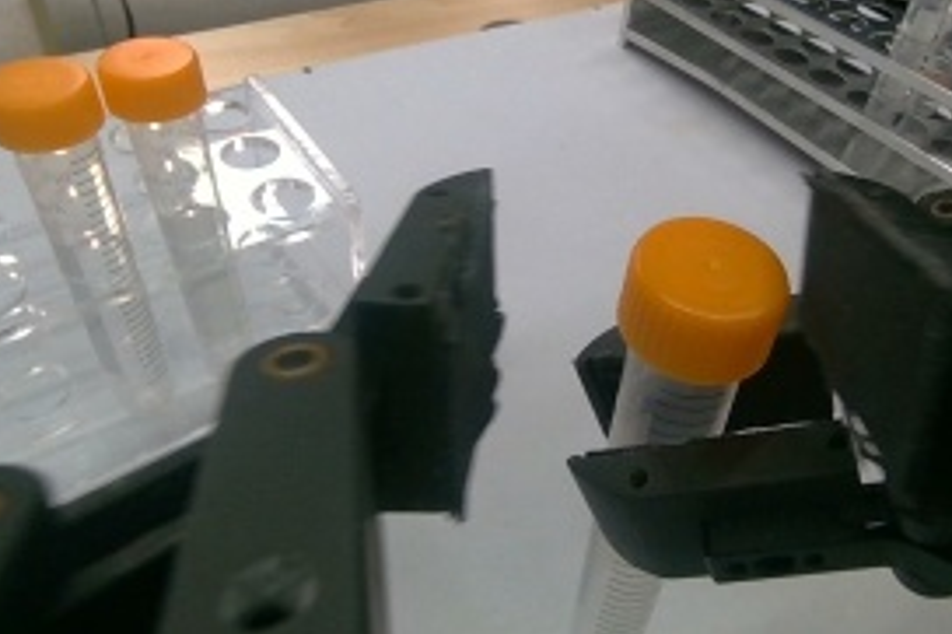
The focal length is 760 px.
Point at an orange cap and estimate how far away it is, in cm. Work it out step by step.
Pixel: (705, 295)
Endpoints: (627, 276), (777, 326)
Span in pixels = sqrt((777 - 627)^2 + (326 - 276)^2) = 158 px
Physical span: about 2.0 cm
Distance from the camera = focal length * physical span / span in pixels = 760 * 2.0 / 158 = 9.6 cm
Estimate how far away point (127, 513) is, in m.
0.065
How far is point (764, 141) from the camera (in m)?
0.406
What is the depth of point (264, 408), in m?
0.064
